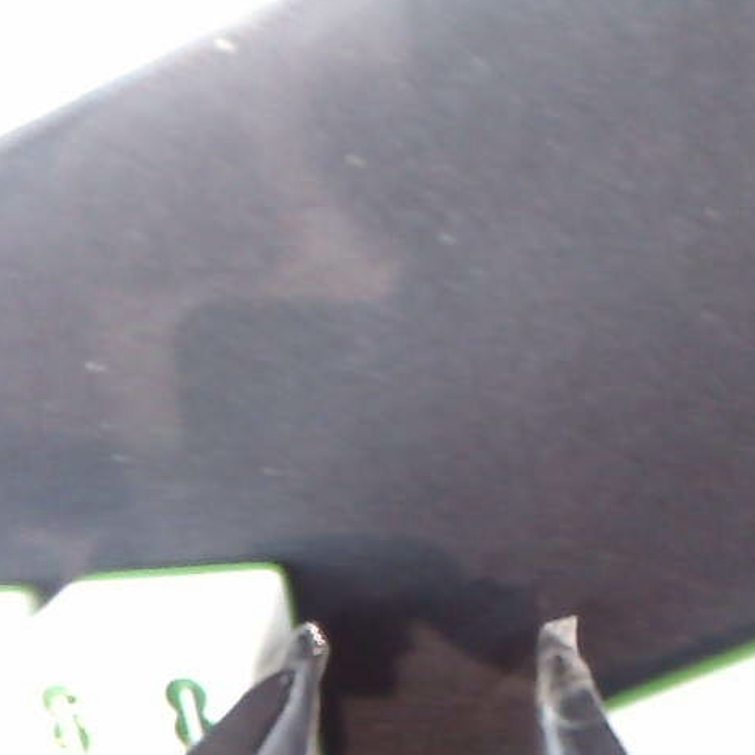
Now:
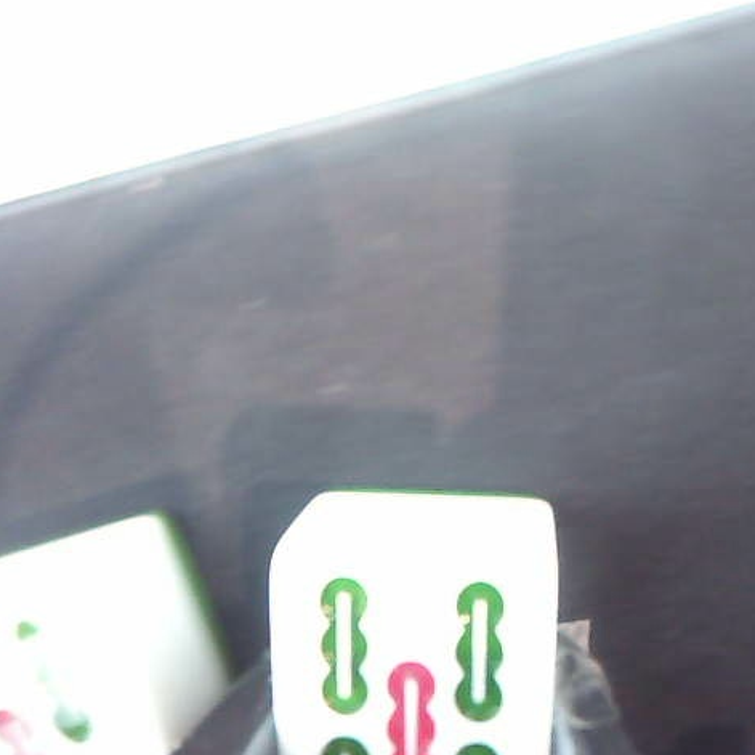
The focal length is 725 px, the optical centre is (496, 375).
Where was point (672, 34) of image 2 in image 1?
out of view
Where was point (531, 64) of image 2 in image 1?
out of view
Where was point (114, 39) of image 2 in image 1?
out of view
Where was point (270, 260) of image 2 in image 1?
[363, 114]
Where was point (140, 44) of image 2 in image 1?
out of view
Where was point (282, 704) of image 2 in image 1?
moved
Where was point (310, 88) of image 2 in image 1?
out of view
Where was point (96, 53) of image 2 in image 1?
out of view
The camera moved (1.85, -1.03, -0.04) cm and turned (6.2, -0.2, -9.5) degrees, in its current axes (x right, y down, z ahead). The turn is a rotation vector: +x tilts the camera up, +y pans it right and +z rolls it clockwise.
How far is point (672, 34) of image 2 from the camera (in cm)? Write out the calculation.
In image 1: out of view, so can't triangulate
Estimated depth ≈ 9.0 cm
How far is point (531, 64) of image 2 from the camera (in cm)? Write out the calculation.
In image 1: out of view, so can't triangulate
Estimated depth ≈ 9.2 cm
